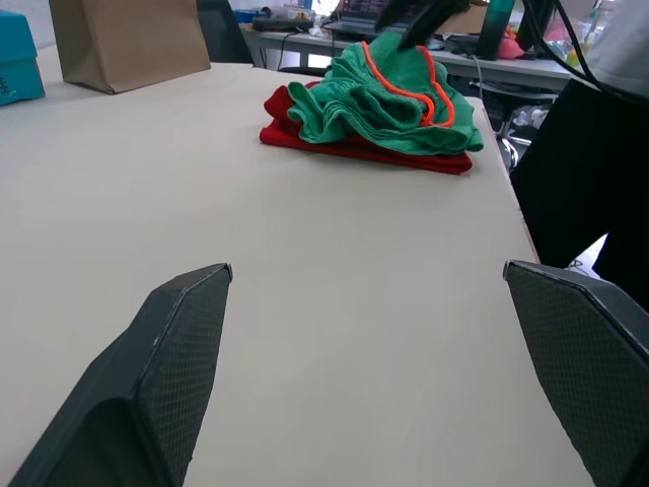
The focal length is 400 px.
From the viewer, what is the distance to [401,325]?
22.6cm

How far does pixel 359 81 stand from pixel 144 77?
0.355 m

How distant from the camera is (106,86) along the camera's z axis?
1.836 ft

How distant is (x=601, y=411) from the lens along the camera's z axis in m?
0.066

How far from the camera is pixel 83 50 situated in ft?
1.712

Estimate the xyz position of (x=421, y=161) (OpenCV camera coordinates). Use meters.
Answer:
(0.102, -0.084, 0.417)

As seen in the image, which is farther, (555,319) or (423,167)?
(423,167)

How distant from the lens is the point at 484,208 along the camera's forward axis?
1.184ft

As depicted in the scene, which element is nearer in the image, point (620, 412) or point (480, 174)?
point (620, 412)

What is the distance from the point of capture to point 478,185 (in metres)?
0.403

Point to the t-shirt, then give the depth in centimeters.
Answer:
(335, 142), 43.4 centimeters

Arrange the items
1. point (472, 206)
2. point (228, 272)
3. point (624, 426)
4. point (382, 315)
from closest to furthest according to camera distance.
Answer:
point (624, 426), point (228, 272), point (382, 315), point (472, 206)

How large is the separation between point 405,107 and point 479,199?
0.397 ft

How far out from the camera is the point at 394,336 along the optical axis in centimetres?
21.8

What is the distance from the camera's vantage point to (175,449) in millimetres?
64

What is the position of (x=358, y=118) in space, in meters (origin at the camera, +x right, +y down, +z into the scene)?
(0.035, -0.125, 0.400)

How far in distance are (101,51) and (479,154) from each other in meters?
0.503

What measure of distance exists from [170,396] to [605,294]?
0.076 m

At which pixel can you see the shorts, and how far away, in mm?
[389, 100], 405 mm
